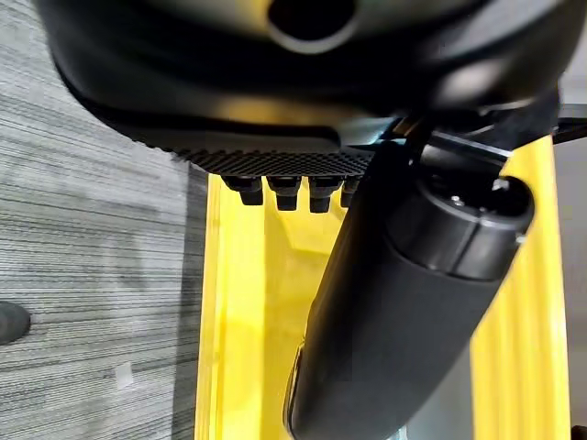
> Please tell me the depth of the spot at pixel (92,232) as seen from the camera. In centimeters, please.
50.2 cm
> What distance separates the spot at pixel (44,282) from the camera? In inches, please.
17.6 in
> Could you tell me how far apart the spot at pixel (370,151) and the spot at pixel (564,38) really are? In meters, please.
0.038 m
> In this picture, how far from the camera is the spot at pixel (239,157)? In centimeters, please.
7.9 cm
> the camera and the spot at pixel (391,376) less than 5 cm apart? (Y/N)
N
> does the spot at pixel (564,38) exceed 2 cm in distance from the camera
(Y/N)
Y
